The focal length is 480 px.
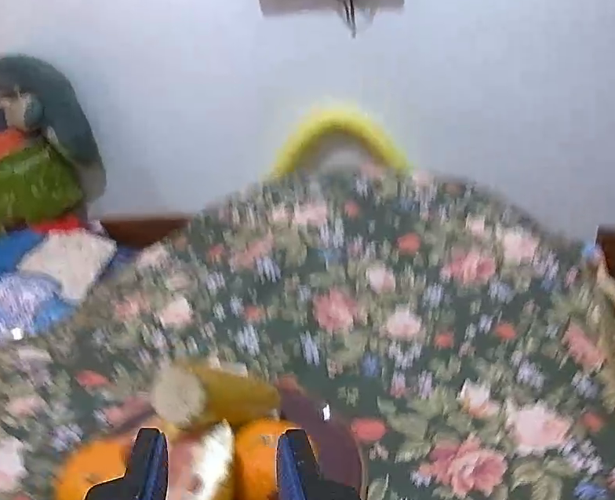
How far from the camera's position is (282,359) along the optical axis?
0.42 meters

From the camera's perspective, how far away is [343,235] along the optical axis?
0.58 meters

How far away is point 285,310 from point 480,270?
0.738 feet

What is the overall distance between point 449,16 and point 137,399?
128.5 cm

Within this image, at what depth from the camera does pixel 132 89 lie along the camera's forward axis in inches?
60.85

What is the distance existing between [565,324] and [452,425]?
20.3 cm

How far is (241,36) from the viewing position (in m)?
1.39

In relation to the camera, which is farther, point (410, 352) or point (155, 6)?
point (155, 6)

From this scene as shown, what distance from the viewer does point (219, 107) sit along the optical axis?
1519 mm

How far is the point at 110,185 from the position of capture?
5.757ft

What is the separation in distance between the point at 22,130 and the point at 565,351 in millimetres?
1711

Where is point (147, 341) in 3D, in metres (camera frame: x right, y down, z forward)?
(-0.171, 0.096, 0.496)

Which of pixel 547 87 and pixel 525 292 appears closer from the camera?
pixel 525 292

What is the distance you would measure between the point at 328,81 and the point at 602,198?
92.3cm

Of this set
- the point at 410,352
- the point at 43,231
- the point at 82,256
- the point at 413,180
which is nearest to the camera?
the point at 410,352

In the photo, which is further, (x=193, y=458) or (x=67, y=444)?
(x=67, y=444)

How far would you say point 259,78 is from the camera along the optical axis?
144.4 centimetres

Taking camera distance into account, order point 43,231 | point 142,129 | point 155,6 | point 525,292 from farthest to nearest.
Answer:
1. point 142,129
2. point 155,6
3. point 43,231
4. point 525,292

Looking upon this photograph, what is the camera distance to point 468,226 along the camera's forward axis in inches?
23.15

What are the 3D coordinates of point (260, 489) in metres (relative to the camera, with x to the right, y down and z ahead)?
(-0.024, 0.134, 0.250)

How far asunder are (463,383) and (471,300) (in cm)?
12.6

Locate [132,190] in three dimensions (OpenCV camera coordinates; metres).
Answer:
(-0.645, -0.238, 1.742)

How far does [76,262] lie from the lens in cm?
97.2
